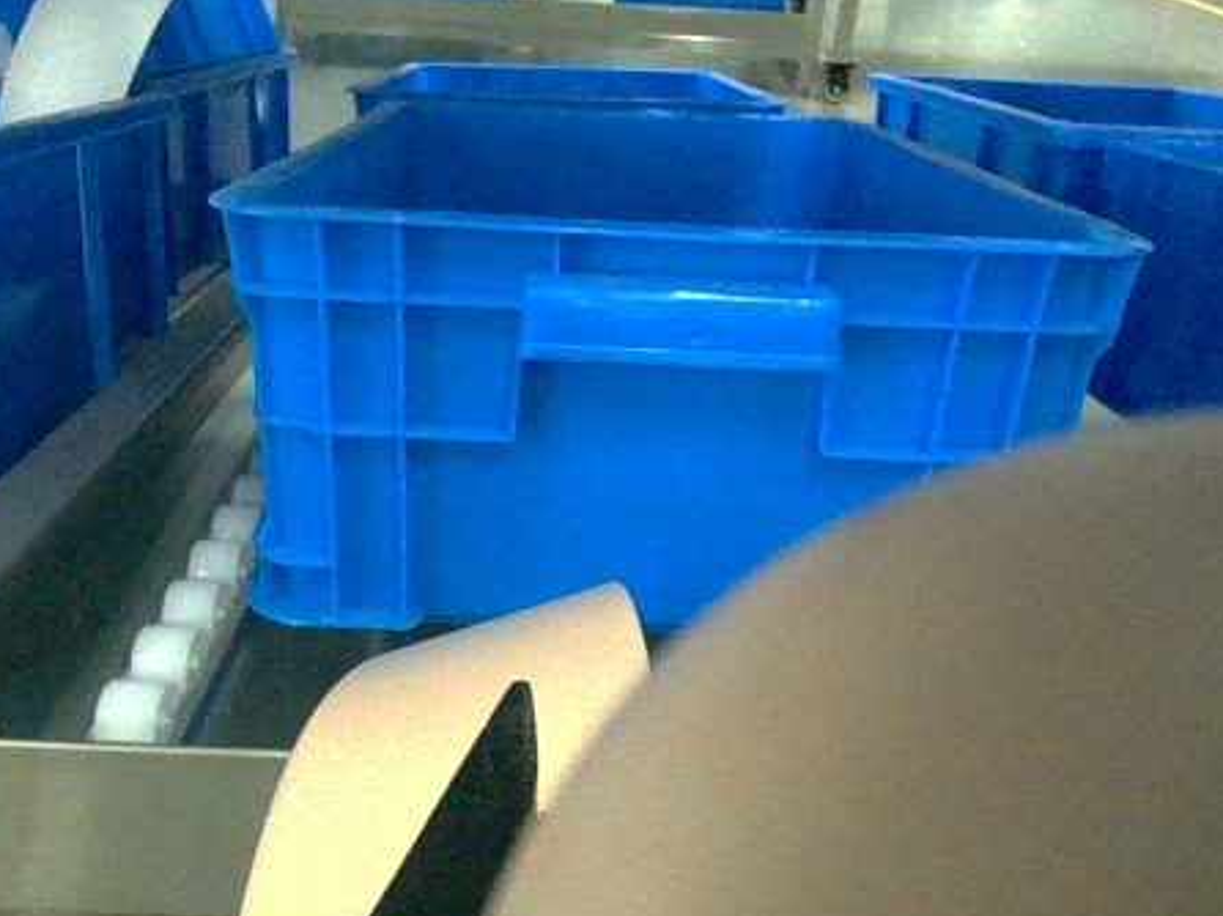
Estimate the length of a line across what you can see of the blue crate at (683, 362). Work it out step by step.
True span: about 28.6 cm
Edges: (258, 367), (1094, 359)
Span in pixels = sqrt((1094 - 258)^2 + (367 - 359)^2) = 836 px
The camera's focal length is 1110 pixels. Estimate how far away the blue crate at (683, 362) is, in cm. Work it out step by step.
Depth = focal length * true span / span in pixels = 1110 * 28.6 / 836 = 38.0 cm
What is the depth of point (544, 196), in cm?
75.6
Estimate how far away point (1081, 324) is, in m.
0.369
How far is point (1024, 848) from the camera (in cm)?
5.1
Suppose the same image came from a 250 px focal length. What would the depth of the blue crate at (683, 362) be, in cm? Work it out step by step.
Depth = focal length * true span / span in pixels = 250 * 28.6 / 836 = 8.6 cm
